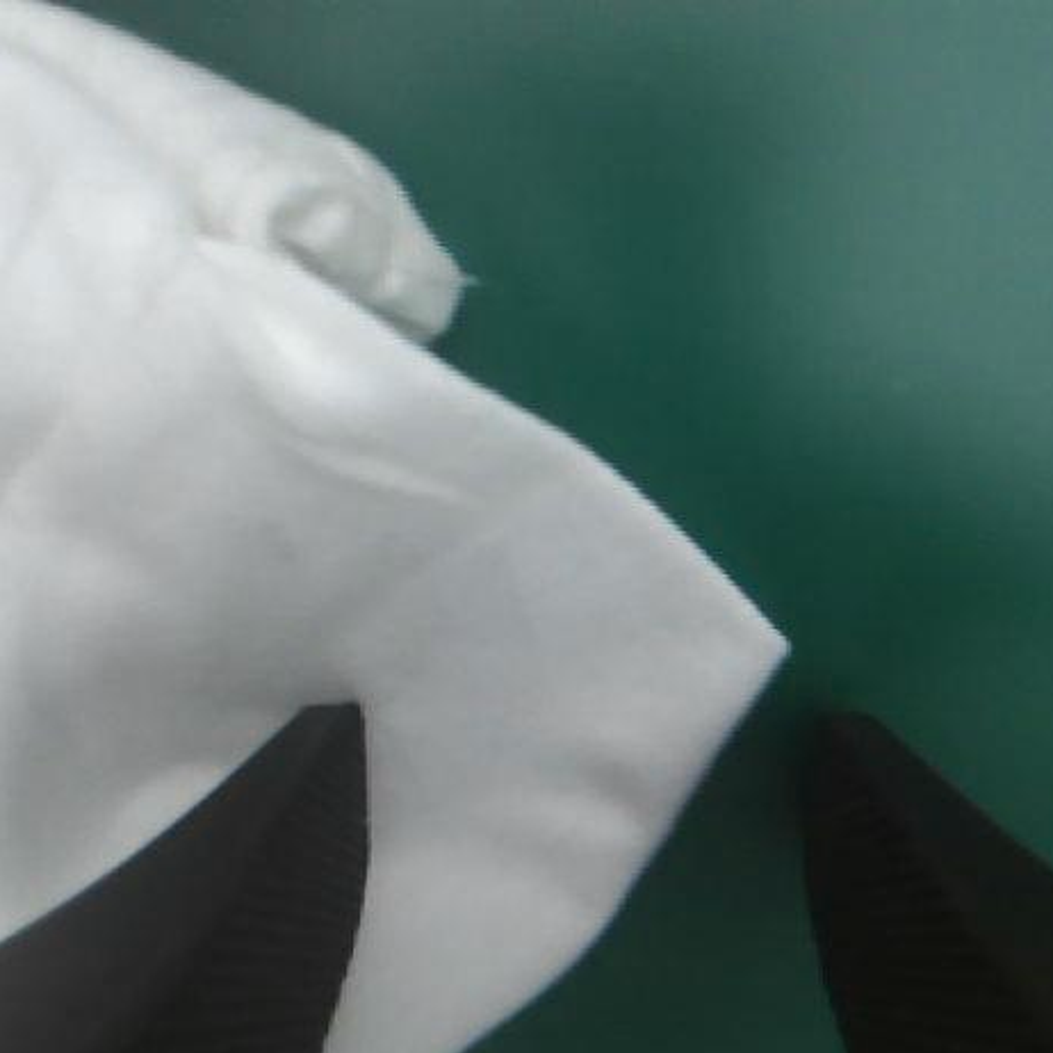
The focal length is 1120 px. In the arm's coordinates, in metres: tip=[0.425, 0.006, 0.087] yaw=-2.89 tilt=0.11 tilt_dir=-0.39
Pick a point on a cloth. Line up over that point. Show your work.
Cloth: at (174, 495)
Going straight down, the gripper lands at: (588, 773)
Error right in the picture ≈ -0.044 m
Error up in the picture ≈ 0.032 m
Picture right, in the arm's axes = (cos(yaw), sin(yaw)) = (cos(-2.89), sin(-2.89)) = (-0.969, -0.249)
Picture up, in the arm's axes = (-sin(yaw), cos(yaw)) = (0.249, -0.969)
Move = error right * picture right + error up * picture up = -0.044 * (-0.969, -0.249) + 0.032 * (0.249, -0.969) = (0.051, -0.020) m
Goal = tip + move = (0.425, 0.006) + (0.051, -0.020) = (0.476, -0.014) m
Length of the move = sqrt(0.051^2 + (-0.020)^2) = 0.055 m
Lined up before moving (within 0.02 m)? 0.055 >= 0.02, so no
